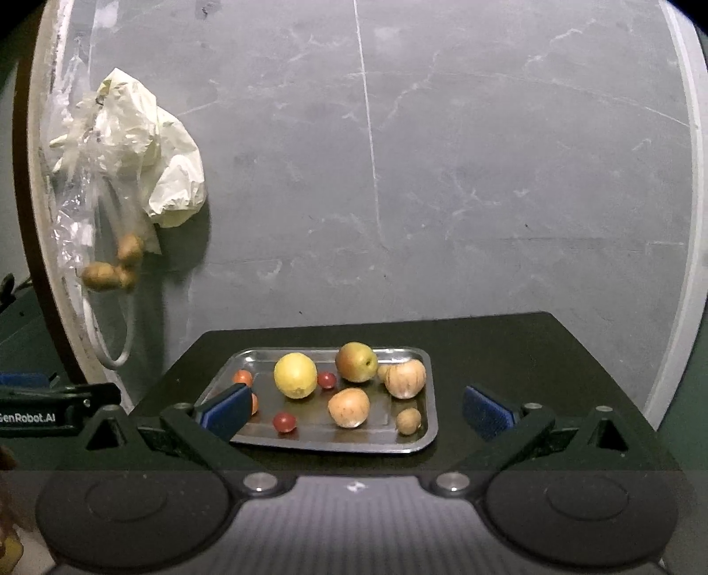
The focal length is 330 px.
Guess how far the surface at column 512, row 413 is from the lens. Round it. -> 9cm
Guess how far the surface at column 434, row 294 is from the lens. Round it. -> 53cm
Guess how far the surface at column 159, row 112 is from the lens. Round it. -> 43cm
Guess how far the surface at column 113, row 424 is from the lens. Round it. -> 7cm
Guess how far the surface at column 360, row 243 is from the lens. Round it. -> 52cm
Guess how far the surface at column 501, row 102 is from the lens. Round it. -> 41cm
